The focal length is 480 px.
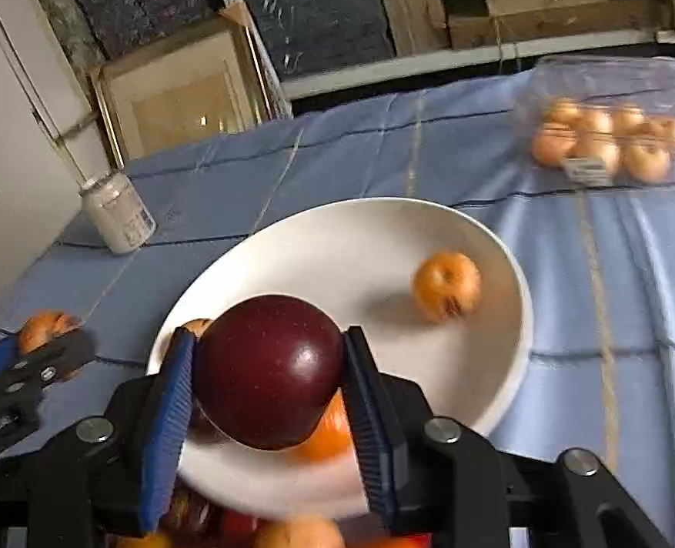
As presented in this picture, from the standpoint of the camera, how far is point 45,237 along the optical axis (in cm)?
135.1

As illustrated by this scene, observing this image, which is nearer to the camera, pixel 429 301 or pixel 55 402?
pixel 429 301

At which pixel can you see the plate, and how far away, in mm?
(505, 303), 281 mm

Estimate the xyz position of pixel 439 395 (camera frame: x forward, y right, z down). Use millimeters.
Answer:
(275, 62, 73)

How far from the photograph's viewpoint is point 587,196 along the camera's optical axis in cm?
35.7

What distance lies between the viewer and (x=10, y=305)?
501mm

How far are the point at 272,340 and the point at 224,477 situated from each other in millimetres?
175

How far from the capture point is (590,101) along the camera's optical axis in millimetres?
379

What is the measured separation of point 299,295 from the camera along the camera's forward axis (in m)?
0.38

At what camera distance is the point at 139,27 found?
1.38m

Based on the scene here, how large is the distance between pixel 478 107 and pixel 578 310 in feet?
1.02

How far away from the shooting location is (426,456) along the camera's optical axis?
0.08 metres

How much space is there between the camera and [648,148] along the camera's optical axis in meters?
0.33

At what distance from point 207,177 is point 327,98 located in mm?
917

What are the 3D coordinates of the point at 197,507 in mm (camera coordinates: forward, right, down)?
(244, -76, 139)

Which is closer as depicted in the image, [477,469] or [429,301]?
[477,469]

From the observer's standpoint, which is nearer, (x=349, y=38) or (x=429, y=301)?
(x=429, y=301)

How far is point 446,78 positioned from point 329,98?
1.223ft
